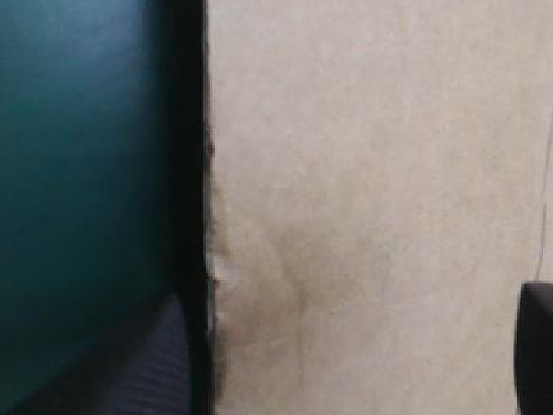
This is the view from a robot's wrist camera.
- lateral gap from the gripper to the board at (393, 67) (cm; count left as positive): -0.9
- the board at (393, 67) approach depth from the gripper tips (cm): 4.2
